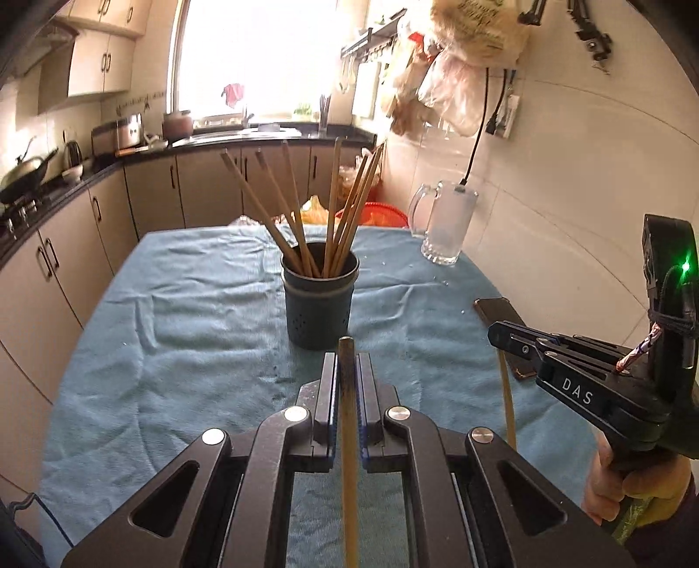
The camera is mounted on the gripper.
Are the camera and point (250, 75) separated by more than 73 cm? (Y/N)
Y

Are the camera and point (277, 350) separated by more than 13 cm? (Y/N)
Y

Are the camera and point (436, 284) separated by more than 30 cm? (Y/N)
Y

Are the camera and point (154, 371) separated by more than 60 cm? (Y/N)
N

Are the camera and point (478, 163) separated by more than 30 cm? (Y/N)
Y

Are the camera and point (539, 456) separated by more than 40 cm? (Y/N)
N

